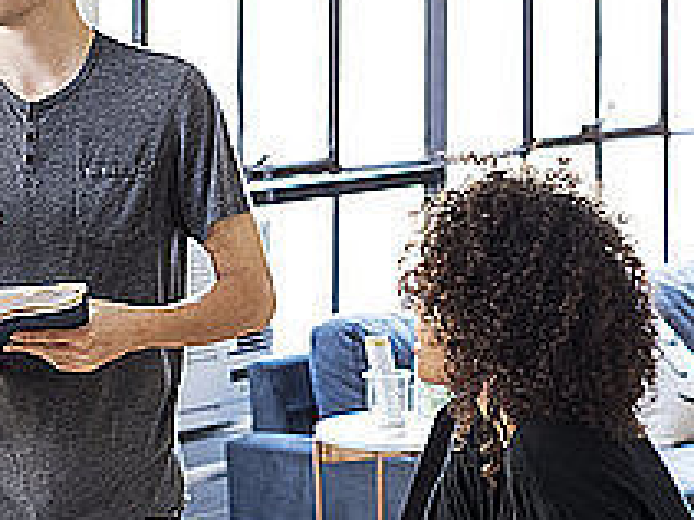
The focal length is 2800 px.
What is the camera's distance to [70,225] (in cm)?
407

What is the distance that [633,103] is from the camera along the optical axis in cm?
906

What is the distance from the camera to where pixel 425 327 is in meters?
3.50

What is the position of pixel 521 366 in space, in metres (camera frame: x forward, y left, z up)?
(3.37, -0.21, -0.13)

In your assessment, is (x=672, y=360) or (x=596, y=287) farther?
(x=672, y=360)

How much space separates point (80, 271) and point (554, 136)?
4707 millimetres

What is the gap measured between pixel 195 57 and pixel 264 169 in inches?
14.2

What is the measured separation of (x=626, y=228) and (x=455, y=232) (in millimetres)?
233

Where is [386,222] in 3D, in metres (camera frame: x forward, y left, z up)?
(7.79, -0.11, 0.11)

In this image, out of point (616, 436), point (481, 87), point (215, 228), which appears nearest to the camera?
point (616, 436)

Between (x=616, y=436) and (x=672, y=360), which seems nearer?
(x=616, y=436)

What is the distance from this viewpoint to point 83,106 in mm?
4097

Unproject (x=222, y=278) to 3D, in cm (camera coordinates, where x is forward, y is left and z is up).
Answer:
(410, 18, -3)

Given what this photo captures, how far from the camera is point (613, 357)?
3.37 meters

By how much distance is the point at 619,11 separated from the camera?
8942mm

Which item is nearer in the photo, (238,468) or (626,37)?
(238,468)

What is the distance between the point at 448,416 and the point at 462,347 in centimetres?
23

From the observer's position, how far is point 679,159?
932 centimetres

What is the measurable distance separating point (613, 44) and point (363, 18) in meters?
1.44

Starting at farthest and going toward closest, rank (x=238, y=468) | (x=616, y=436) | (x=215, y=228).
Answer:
(x=238, y=468)
(x=215, y=228)
(x=616, y=436)

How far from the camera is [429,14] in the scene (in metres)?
8.00

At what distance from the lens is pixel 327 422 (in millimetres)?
6631

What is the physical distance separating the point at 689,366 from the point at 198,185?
3.93 meters
